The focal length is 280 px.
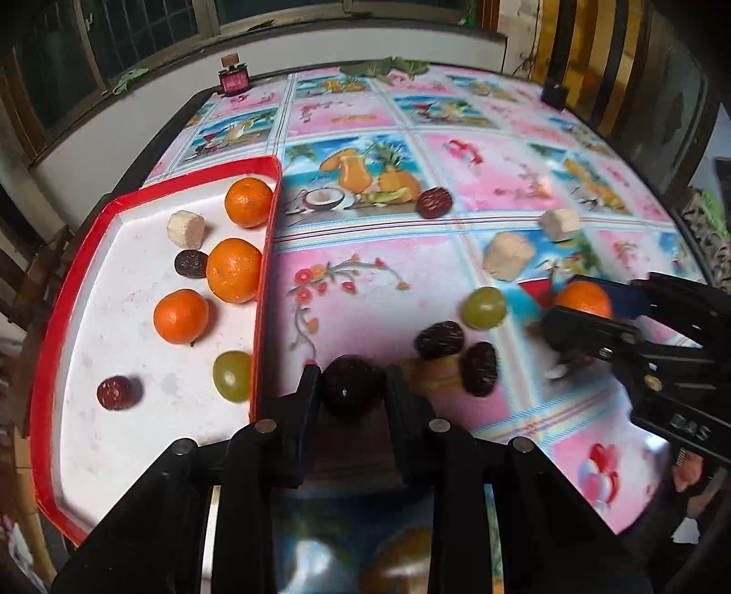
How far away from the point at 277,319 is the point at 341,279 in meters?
0.045

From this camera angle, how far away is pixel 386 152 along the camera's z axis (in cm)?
24.2

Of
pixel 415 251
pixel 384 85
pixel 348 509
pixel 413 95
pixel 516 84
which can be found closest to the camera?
pixel 348 509

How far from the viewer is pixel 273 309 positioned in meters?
0.163

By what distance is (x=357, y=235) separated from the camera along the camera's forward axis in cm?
18.8

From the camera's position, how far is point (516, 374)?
0.132m

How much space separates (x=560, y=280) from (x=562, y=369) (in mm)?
70

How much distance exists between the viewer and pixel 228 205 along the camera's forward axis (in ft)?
0.573

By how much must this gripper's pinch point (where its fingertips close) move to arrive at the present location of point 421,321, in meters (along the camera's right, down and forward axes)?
(0.039, -0.023, 0.023)

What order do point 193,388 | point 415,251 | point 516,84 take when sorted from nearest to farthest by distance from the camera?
point 193,388 < point 415,251 < point 516,84

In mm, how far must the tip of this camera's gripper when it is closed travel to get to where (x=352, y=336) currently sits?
26

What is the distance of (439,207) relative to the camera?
18.4 cm

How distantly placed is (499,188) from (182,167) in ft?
1.128

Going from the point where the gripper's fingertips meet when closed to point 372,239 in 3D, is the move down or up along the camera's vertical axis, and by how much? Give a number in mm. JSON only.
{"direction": "up", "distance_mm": 75}

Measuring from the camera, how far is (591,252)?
17.5cm

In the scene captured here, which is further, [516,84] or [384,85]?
[516,84]

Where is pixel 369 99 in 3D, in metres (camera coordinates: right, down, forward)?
(0.025, -0.286, 0.327)

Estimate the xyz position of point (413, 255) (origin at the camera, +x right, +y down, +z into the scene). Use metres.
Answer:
(0.040, -0.029, 0.177)

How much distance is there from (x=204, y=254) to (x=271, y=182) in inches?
3.44

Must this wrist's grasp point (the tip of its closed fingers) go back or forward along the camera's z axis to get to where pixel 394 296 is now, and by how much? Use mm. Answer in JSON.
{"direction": "forward", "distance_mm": 32}

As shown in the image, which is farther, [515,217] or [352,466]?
[515,217]

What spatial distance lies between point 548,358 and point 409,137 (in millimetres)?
247

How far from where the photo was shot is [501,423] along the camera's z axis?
0.120 m

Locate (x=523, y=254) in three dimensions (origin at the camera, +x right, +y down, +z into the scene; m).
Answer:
(0.104, -0.027, 0.146)

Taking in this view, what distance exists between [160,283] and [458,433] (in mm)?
206

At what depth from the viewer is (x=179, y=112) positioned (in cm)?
41.0

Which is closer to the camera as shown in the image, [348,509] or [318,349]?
[348,509]
